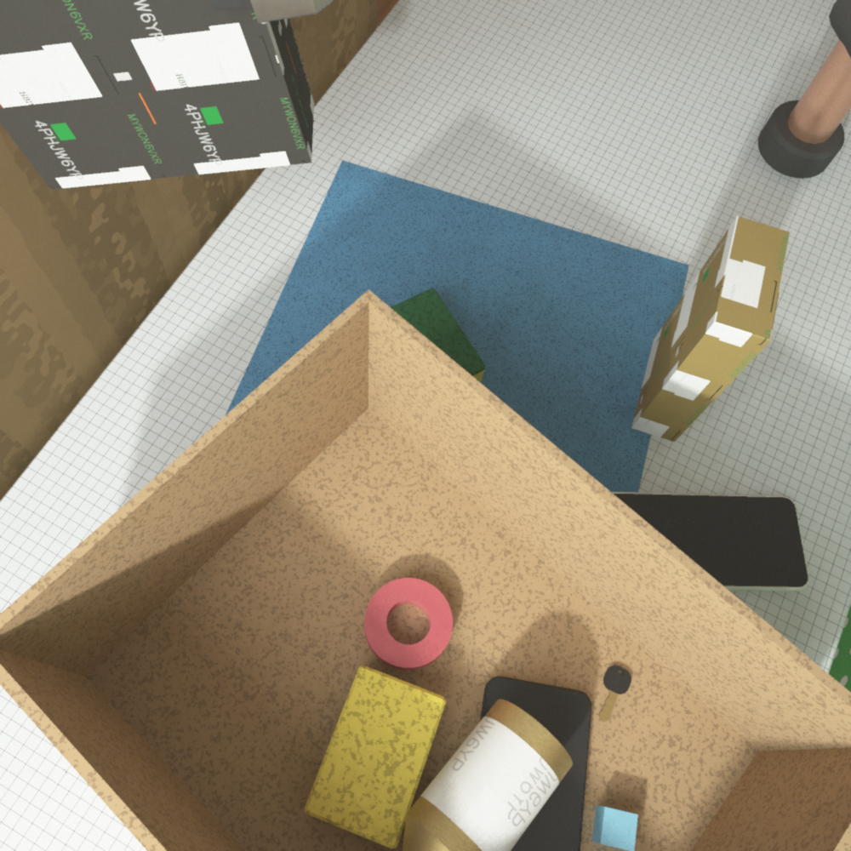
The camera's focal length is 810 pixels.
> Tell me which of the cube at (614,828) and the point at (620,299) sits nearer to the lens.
The cube at (614,828).
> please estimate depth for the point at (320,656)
59.1 cm.
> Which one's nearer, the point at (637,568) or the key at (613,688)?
The point at (637,568).
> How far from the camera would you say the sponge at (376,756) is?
53.5 cm.
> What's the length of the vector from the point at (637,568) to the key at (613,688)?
13.2 cm.
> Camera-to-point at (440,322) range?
67.6 cm.
